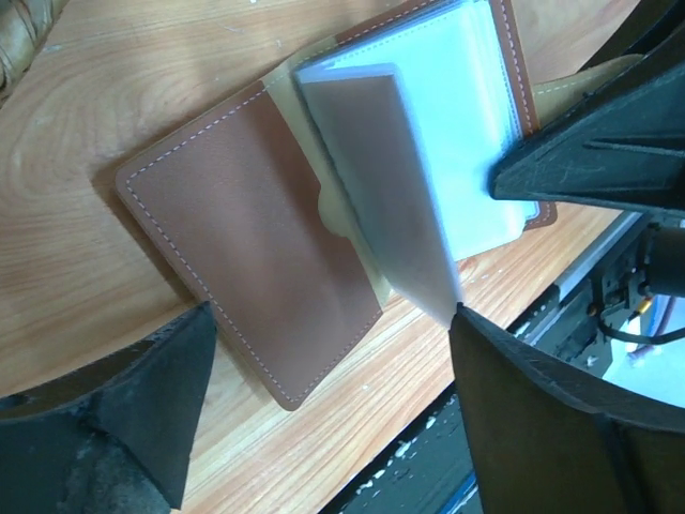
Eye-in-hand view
- depth diff the spot at 337,395 - the spot at 526,470: 112 millimetres
